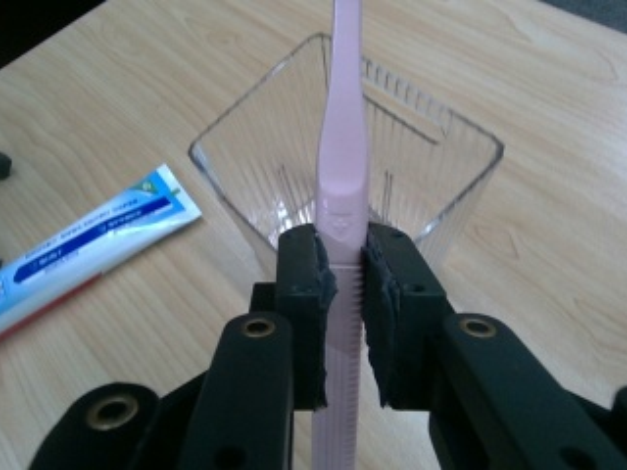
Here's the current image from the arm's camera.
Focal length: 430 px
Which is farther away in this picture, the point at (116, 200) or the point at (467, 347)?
the point at (116, 200)

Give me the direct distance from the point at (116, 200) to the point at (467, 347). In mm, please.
288 millimeters

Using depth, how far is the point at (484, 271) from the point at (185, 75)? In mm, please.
300 millimeters

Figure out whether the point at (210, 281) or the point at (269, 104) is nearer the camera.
the point at (269, 104)

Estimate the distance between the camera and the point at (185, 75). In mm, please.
380 millimeters

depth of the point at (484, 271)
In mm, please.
263 millimeters

